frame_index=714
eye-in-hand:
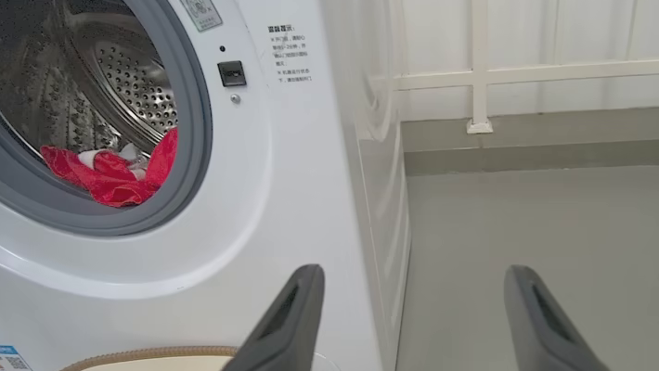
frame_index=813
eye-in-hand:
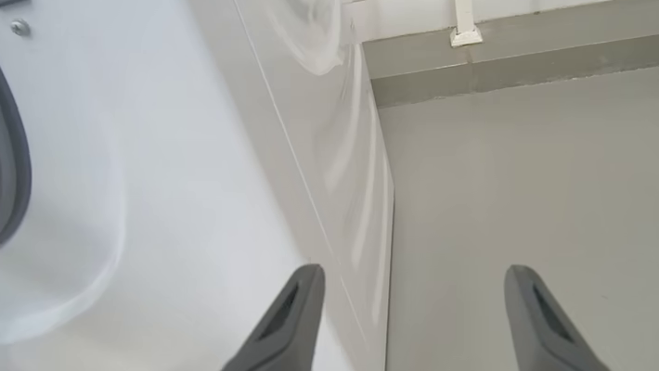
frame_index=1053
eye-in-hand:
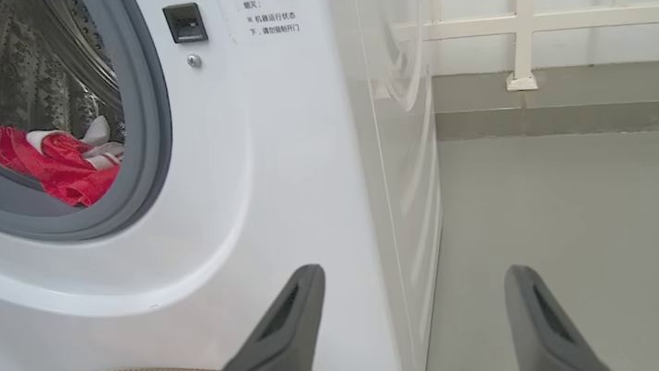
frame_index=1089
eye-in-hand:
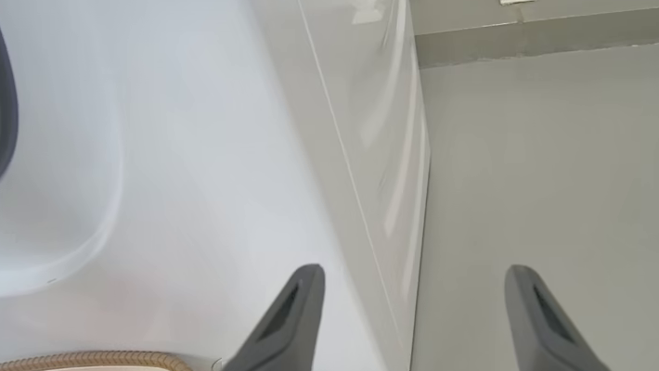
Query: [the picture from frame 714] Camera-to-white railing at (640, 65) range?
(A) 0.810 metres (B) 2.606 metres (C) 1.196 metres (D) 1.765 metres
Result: C
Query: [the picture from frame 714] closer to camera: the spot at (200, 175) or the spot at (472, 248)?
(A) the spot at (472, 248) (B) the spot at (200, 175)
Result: B
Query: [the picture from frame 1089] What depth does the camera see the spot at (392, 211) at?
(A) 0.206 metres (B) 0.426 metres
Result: B
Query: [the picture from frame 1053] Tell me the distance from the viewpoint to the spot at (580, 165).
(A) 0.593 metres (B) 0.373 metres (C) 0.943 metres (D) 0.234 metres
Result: C
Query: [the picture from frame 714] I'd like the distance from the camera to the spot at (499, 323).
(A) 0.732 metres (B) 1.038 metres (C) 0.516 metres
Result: A
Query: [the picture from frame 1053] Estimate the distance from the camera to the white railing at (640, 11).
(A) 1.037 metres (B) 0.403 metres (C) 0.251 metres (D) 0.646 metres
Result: A
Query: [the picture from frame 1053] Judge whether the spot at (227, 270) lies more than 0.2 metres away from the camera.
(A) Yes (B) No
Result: A
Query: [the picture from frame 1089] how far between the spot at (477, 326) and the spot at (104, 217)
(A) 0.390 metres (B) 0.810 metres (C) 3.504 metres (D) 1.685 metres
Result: A
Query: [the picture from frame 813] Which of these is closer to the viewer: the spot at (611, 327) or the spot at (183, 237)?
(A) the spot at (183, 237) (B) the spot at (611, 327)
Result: A
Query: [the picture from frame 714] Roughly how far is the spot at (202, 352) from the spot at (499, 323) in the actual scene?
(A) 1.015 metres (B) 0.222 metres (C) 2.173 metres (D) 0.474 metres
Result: D
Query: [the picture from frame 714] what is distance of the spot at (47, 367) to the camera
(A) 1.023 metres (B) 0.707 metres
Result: B
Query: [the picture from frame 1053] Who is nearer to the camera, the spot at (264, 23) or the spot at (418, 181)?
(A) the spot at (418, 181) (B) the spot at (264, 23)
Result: B
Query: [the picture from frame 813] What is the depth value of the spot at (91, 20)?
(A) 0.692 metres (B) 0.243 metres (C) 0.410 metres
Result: B
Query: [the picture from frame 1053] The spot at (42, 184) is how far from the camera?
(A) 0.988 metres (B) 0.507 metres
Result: B
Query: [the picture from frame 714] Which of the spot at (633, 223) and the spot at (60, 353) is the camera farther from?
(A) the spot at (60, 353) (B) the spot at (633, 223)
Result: B
